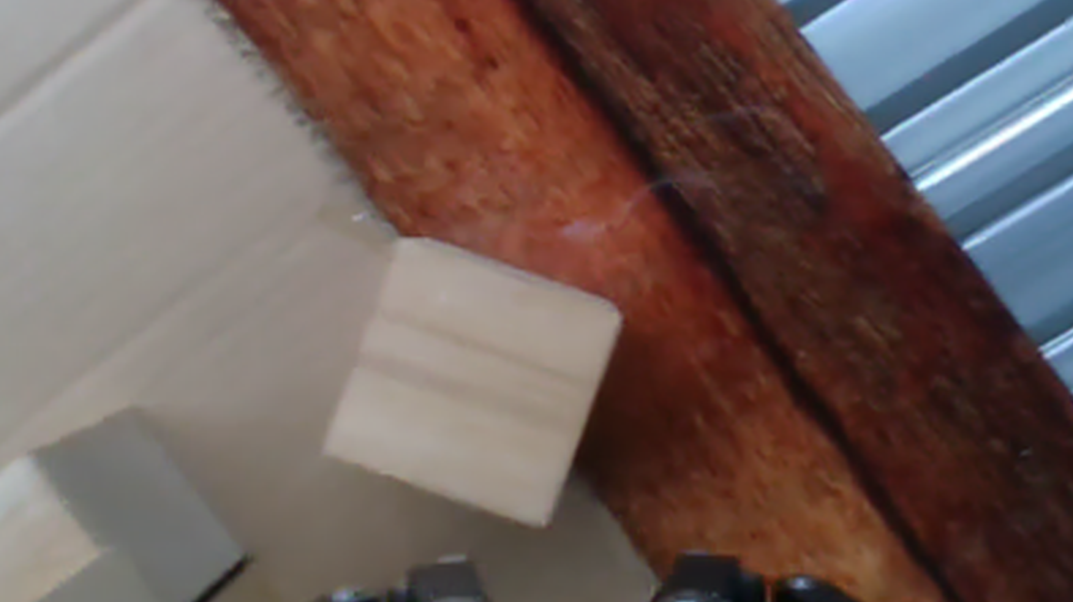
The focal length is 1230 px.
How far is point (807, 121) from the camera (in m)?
0.365
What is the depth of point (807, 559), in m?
0.374
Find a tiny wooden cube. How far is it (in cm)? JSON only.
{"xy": [486, 341], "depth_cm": 31.4}
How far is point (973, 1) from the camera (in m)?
0.360
